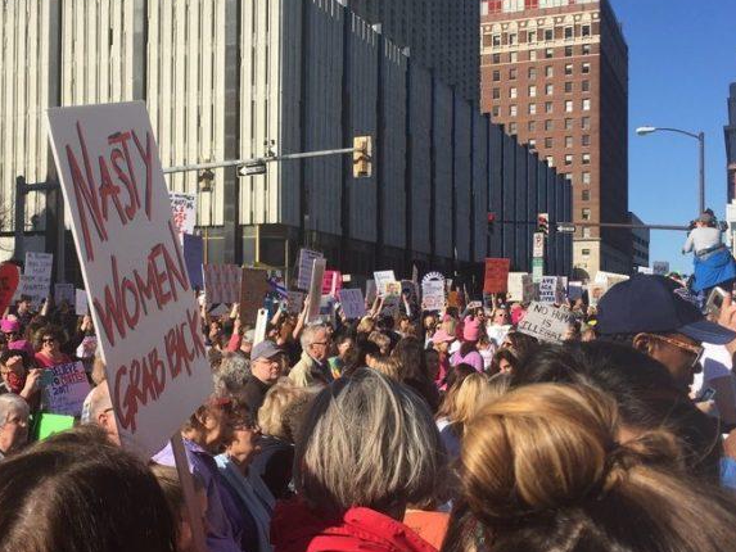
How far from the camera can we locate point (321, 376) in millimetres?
7854

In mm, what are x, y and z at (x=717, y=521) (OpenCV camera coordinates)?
(370, 261, 1033)

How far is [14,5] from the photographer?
44094 millimetres

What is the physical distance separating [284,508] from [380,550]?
40cm

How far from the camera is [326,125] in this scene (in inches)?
1819

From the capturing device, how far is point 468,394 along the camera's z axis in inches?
184

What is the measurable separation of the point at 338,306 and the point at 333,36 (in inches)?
1309

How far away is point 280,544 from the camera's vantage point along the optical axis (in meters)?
2.62

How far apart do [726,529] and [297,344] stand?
1040 centimetres

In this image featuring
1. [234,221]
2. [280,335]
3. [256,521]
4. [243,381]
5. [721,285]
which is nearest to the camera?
[256,521]

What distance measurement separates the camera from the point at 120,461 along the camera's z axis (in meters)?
1.81

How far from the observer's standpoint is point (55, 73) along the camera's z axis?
141 ft

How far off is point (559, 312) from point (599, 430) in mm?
7805

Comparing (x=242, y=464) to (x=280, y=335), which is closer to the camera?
(x=242, y=464)

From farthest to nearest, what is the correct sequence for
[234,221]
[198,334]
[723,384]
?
[234,221]
[723,384]
[198,334]

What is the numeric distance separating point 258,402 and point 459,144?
6031 centimetres

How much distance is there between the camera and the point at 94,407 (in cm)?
423

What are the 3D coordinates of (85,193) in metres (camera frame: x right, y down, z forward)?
(-0.75, -0.22, 2.46)

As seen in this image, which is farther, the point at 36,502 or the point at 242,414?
the point at 242,414

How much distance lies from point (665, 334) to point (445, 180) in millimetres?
59051

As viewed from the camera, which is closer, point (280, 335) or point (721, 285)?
point (721, 285)

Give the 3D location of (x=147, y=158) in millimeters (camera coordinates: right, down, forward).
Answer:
(-693, -369, 2926)

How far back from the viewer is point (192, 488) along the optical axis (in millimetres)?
2508
